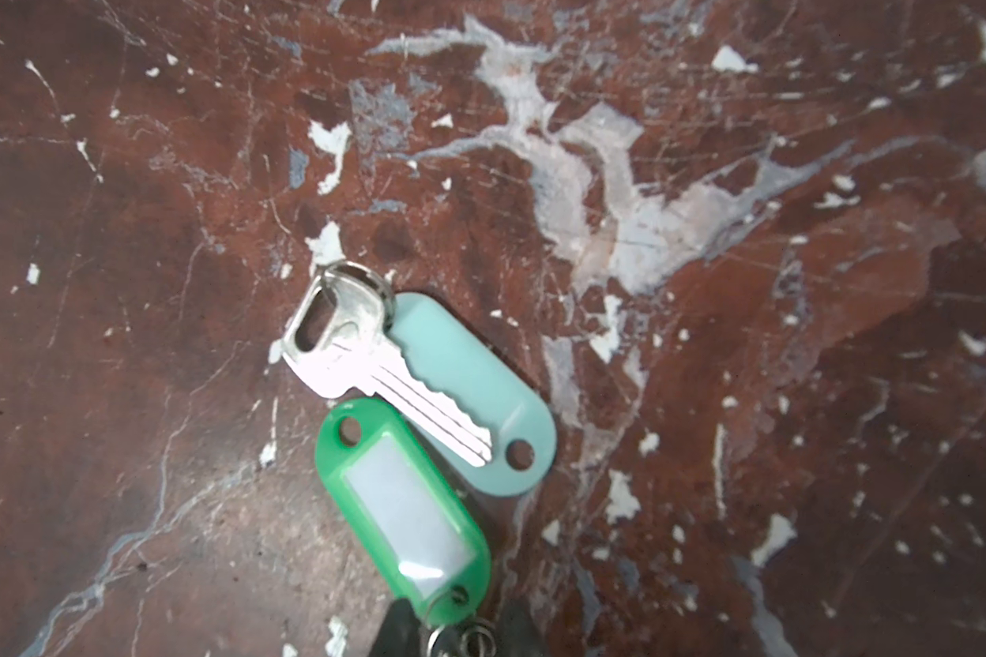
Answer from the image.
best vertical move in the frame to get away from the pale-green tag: down
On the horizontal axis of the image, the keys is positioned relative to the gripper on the left.
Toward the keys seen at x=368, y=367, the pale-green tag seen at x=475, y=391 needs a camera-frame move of 2.3 centimetres left, 0.4 centimetres up and 0.4 centimetres forward.
